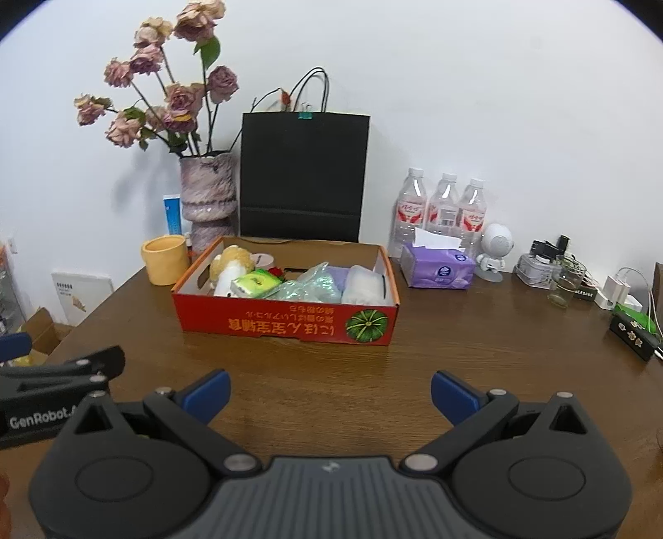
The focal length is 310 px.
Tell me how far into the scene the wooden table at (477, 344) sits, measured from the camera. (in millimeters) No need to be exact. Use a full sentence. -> The wooden table at (477, 344) lies at roughly 461 mm from the camera.
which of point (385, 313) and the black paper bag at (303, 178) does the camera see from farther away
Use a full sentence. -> From the camera's viewpoint, the farther of point (385, 313) and the black paper bag at (303, 178) is the black paper bag at (303, 178).
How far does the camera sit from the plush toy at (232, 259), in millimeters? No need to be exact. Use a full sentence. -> From the lens, the plush toy at (232, 259) is about 482 mm away.
